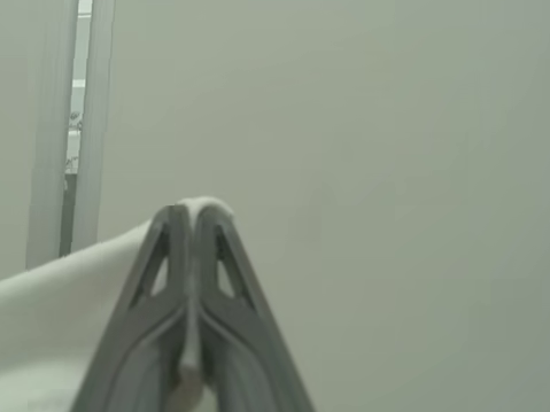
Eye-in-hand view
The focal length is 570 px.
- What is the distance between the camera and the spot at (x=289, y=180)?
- About 25.9 inches from the camera.
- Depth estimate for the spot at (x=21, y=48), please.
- Its depth is about 24.9 inches.
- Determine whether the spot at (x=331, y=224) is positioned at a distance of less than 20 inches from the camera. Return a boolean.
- false
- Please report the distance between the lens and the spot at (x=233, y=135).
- It's about 25.8 inches away.
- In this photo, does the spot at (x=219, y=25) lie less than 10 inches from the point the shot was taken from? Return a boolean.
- false
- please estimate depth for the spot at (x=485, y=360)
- It's about 25.9 inches away.
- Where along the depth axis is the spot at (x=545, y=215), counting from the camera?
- That's 26.0 inches.
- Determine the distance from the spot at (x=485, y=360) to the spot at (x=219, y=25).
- I'd say 18.5 inches.
